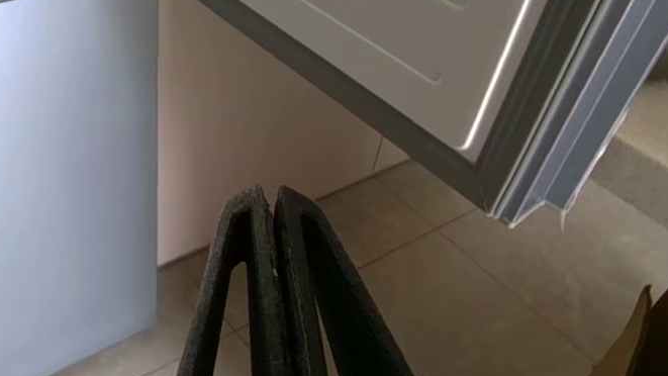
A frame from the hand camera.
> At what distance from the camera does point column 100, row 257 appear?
roughly 40.8 inches
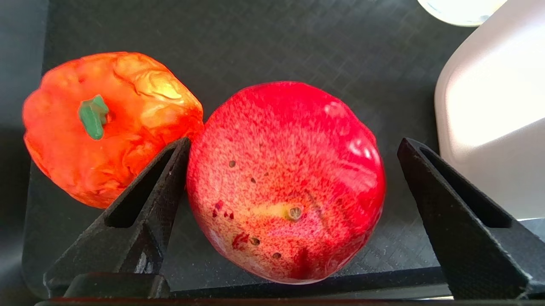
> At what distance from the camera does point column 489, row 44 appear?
roughly 4.8 inches
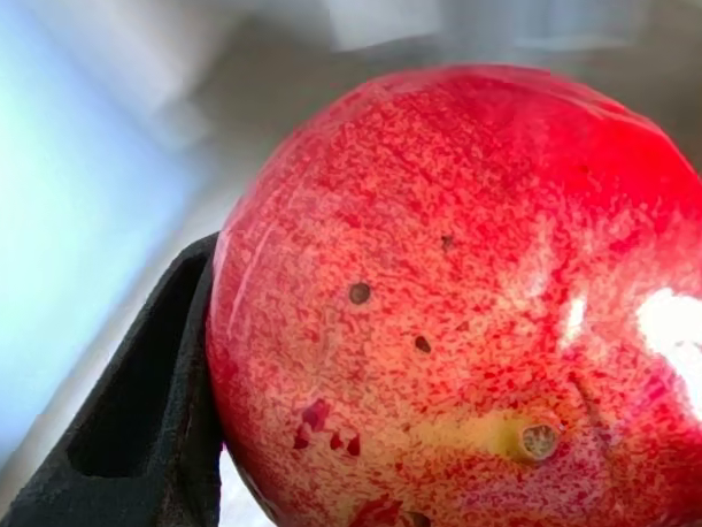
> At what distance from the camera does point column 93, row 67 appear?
roughly 33.4 inches
